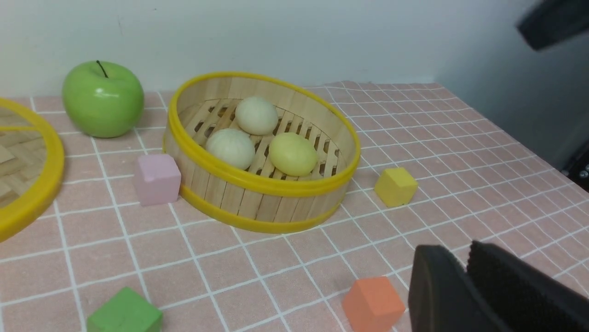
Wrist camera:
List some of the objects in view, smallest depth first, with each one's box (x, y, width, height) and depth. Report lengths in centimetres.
orange block: [342, 277, 63, 55], 34.8 cm
bamboo steamer basket: [0, 98, 65, 144], 37.7 cm
purple block: [133, 154, 48, 52], 39.0 cm
bamboo steamer basket: [163, 72, 198, 161], 39.7 cm
white round bun: [205, 128, 50, 42], 42.0 cm
green apple: [62, 60, 82, 78], 42.2 cm
white round bun: [235, 96, 43, 40], 49.4 cm
yellow block: [374, 167, 44, 41], 50.7 cm

